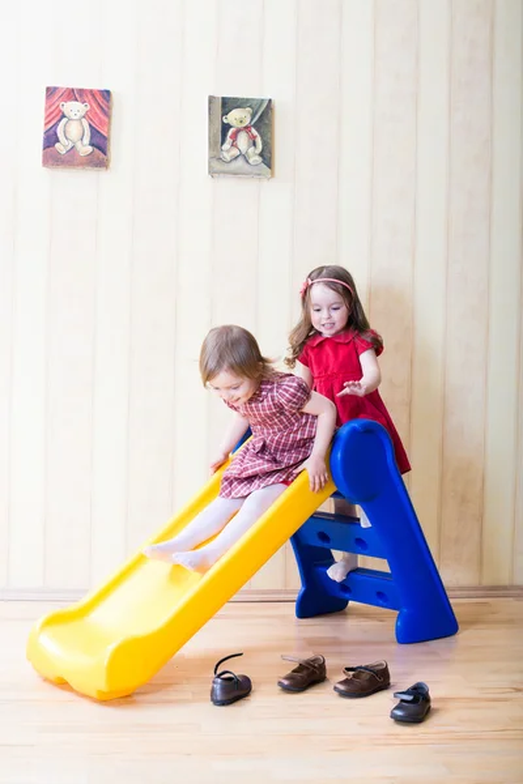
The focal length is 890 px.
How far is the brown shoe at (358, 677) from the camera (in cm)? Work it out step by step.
Opposite edges: (333, 687), (390, 678)
Physical span across the view ≈ 12.6 cm
Span in the image = √((390 - 333)² + (687 - 678)²) = 58 px
Distance from the camera = focal length · physical span / span in the image = 890 · 12.6 / 58 = 193.3 cm
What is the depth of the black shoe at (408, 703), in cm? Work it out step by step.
Opposite edges: (416, 682), (416, 724)
Physical span across the view ≈ 8.5 cm
Span in the image = 724 - 682 = 42 px
Distance from the camera = focal length · physical span / span in the image = 890 · 8.5 / 42 = 180.1 cm
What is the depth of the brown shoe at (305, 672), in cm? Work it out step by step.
Opposite edges: (278, 685), (325, 662)
Physical span across the view ≈ 12.0 cm
Span in the image = √((325 - 278)² + (685 - 662)²) = 52 px
Distance from the camera = focal length · physical span / span in the image = 890 · 12.0 / 52 = 205.4 cm
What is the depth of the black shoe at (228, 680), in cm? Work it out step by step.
Opposite edges: (230, 654), (230, 705)
Physical span across the view ≈ 10.9 cm
Span in the image = 705 - 654 = 51 px
Distance from the camera = focal length · physical span / span in the image = 890 · 10.9 / 51 = 190.2 cm
